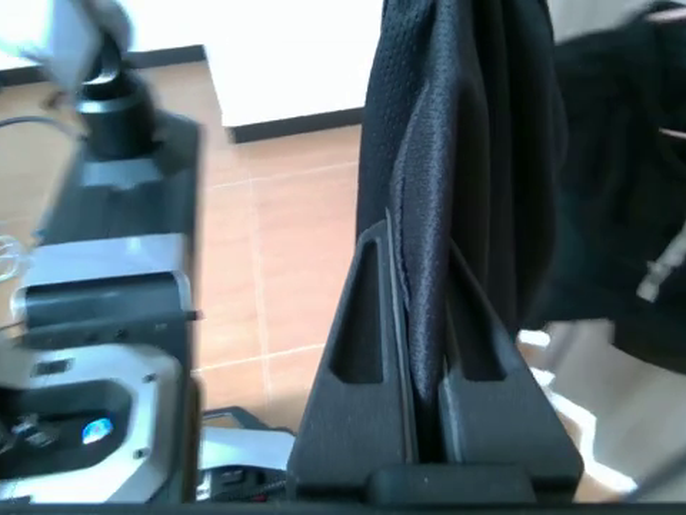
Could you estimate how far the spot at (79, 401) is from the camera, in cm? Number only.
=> 38
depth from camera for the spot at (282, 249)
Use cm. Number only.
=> 160
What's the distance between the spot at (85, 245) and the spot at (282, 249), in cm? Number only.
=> 114
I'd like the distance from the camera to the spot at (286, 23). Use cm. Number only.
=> 173
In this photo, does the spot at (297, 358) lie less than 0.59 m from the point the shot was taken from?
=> Nope
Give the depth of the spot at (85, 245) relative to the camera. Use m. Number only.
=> 0.45
